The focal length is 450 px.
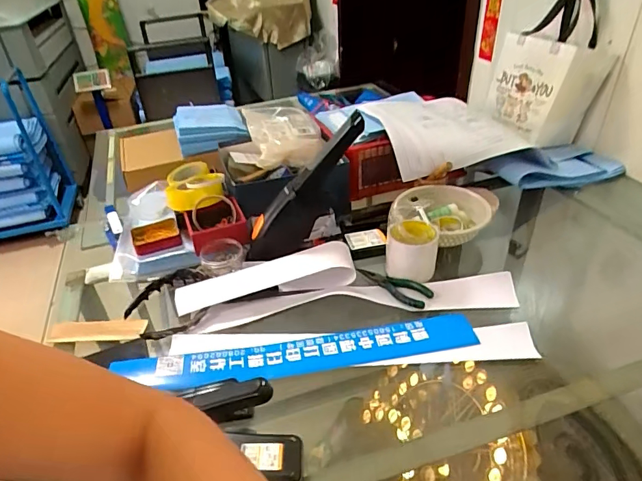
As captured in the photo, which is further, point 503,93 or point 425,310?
point 503,93

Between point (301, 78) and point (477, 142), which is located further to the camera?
point (301, 78)

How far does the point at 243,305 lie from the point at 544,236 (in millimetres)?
1128

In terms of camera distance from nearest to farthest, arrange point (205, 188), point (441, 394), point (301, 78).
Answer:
point (205, 188) → point (441, 394) → point (301, 78)

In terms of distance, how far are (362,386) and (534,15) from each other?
4.388 feet

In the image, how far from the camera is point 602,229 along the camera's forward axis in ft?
4.636

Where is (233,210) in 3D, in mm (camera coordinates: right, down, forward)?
(-194, -65, 984)

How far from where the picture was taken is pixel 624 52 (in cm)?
111.9

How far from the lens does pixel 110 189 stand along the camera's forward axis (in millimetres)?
1428

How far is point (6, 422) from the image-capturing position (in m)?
0.242

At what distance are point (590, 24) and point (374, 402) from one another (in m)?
1.177

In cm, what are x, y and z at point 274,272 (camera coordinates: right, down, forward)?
(-8.9, 6.0, 84.4)

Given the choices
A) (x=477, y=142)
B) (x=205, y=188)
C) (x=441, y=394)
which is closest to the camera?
(x=205, y=188)

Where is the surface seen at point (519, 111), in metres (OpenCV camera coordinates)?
(0.530, -0.346, 1.233)

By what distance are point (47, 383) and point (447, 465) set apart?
1225 mm

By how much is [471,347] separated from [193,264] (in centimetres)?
54.7

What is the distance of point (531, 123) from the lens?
1223 millimetres

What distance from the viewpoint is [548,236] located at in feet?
4.982

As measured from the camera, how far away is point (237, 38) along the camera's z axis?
261.0cm

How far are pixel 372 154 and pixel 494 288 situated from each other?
1.474 feet

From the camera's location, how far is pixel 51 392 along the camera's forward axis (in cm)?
25.7

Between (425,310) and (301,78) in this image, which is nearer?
(425,310)

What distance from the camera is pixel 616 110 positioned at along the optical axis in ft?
3.933
